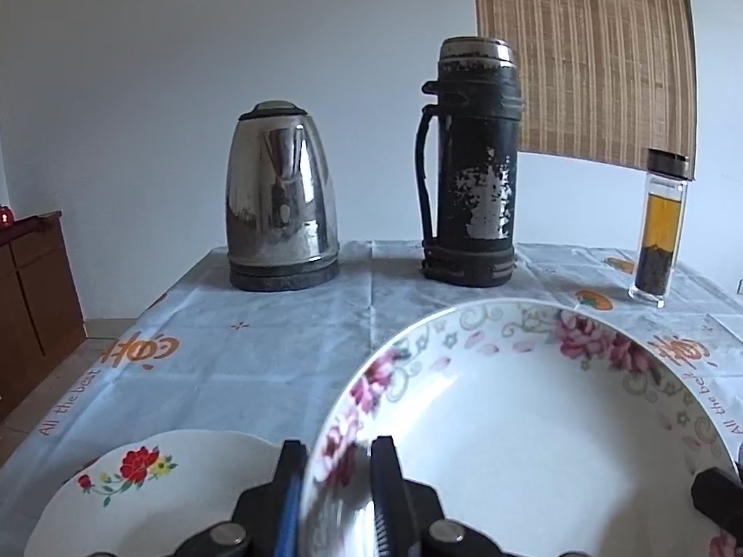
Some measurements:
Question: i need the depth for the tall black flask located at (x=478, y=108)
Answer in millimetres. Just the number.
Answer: 442

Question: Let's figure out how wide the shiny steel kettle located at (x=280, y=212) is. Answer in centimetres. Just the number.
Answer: 14.7

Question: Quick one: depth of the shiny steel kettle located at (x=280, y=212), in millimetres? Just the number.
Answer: 532

